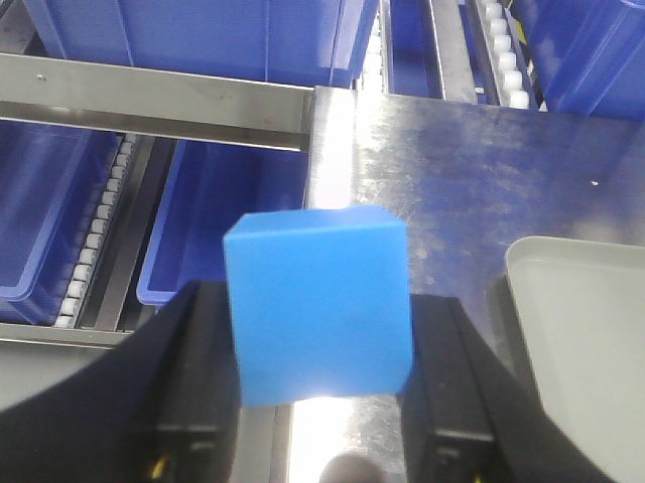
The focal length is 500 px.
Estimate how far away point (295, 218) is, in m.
0.097
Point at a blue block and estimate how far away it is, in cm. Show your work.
Position in the image: (318, 291)
Endpoints: (232, 311), (408, 297)
Apparent size = √((408 − 232)² + (311 − 297)²) = 177 px
Actual size ≈ 3.4 cm
Distance from the camera = focal length × actual size / apparent size = 500 × 3.4 / 177 = 9.6 cm
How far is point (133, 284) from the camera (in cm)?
96.1
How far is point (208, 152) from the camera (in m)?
1.180
